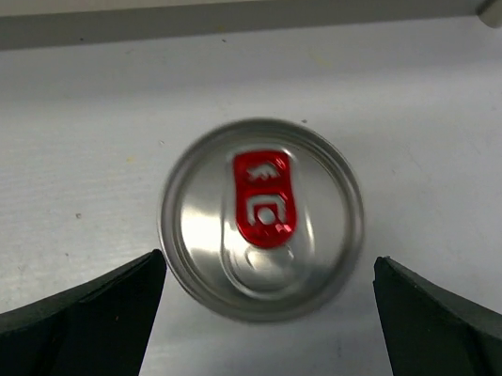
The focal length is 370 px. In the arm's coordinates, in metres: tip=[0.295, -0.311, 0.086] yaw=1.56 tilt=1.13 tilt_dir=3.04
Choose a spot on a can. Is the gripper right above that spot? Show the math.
Can: at (261, 211)
Where the gripper would land: (267, 263)
Gap right in the image ≈ -0.010 m
Gap up in the image ≈ 0.005 m
Image right, in the arm's axes = (cos(yaw), sin(yaw)) = (cos(1.56), sin(1.56)) = (0.011, 1.000)
Image up, in the arm's axes = (-sin(yaw), cos(yaw)) = (-1.000, 0.011)
Move = gap right × image right + gap up × image up = -0.010 × (0.011, 1.000) + 0.005 × (-1.000, 0.011) = (-0.005, -0.010) m
New position = tip + move = (0.295, -0.311) + (-0.005, -0.010) = (0.290, -0.321) m
Distance to move = √((-0.005)² + (-0.010)²) = 0.011 m
Lined up (within 0.02 m)? 0.011 < 0.02, so yes
